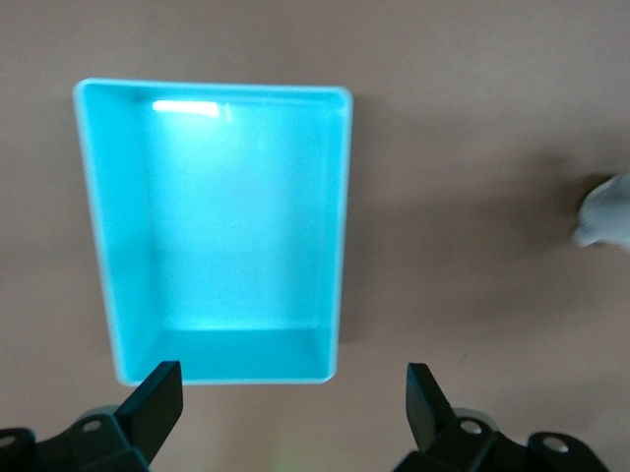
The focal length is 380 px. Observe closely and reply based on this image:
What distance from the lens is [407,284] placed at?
526 mm

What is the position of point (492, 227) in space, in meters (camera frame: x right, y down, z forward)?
(0.234, -0.017, 0.509)

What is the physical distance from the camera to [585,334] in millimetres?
579

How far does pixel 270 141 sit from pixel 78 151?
0.22 metres

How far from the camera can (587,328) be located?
576 mm

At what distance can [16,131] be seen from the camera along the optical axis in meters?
0.42

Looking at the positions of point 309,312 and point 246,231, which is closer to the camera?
point 246,231

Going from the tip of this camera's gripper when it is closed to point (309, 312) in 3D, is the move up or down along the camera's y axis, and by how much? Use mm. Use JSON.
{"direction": "down", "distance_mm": 37}

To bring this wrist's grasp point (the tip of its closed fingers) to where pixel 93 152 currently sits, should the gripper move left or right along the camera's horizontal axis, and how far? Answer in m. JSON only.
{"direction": "left", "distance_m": 0.199}

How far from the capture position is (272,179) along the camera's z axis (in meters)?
0.47

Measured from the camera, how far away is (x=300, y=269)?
50.7 centimetres

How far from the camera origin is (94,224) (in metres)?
0.47

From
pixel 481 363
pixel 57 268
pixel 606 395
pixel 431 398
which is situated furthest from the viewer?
pixel 606 395

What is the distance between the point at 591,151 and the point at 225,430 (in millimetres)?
646

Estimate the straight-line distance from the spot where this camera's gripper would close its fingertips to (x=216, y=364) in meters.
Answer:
0.33

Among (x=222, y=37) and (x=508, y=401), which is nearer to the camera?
(x=222, y=37)

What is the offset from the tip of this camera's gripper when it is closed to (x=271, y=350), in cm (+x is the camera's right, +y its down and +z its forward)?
(-5.0, 8.0, 32.5)

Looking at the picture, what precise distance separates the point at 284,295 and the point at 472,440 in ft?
1.41

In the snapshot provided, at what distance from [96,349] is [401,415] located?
1.509 ft

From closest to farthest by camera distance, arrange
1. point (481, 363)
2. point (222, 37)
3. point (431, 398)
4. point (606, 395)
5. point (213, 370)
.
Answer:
point (431, 398), point (222, 37), point (213, 370), point (481, 363), point (606, 395)

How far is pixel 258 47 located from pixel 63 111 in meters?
0.23

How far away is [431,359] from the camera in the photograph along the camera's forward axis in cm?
56.9

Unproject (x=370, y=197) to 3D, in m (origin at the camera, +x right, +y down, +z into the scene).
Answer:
(0.066, -0.054, 0.482)

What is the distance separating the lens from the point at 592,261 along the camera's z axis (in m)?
0.54

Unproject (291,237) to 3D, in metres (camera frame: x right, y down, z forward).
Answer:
(-0.034, -0.004, 0.491)

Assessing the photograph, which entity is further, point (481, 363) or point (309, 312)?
point (481, 363)

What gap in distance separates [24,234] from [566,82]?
685 mm
